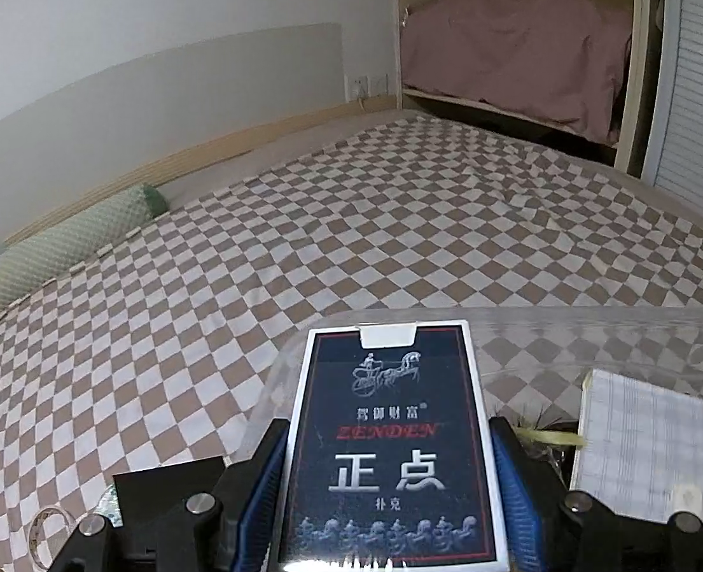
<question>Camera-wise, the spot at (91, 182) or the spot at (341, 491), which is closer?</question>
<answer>The spot at (341, 491).</answer>
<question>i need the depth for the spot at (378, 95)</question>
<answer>124.3 centimetres.</answer>
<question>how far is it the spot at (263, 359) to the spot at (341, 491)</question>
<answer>40.4 centimetres.</answer>
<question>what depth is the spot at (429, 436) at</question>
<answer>9.8 centimetres.</answer>
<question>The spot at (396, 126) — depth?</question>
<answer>113.1 centimetres.</answer>
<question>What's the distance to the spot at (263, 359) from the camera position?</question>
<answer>47.7 centimetres.</answer>
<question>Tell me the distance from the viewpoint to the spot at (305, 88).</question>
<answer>108.3 centimetres.</answer>
